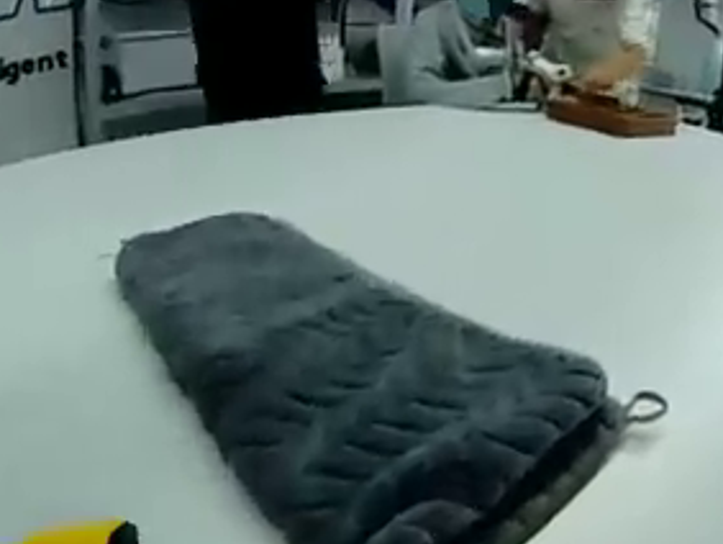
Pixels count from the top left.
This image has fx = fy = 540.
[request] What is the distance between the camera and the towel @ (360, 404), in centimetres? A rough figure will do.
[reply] 24 centimetres.
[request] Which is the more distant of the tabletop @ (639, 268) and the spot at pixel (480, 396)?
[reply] The tabletop @ (639, 268).
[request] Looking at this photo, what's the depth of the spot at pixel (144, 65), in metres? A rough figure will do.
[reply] 2.10 metres.
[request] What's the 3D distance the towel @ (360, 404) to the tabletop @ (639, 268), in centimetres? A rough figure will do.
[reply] 36 centimetres.
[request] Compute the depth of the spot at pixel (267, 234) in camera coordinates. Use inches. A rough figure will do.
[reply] 17 inches.
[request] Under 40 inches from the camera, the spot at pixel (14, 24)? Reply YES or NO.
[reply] NO.
